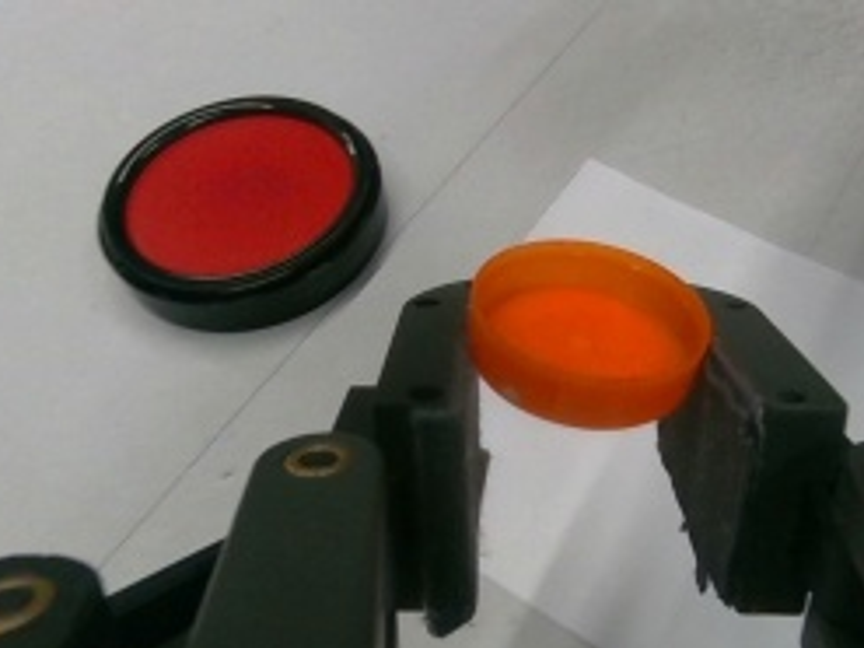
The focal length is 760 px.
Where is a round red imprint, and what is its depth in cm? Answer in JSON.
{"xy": [239, 194], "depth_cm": 18.1}
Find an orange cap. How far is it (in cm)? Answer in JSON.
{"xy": [589, 376], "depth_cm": 7.0}
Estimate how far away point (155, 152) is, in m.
0.19
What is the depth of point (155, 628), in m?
0.07
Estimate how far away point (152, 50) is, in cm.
23.2
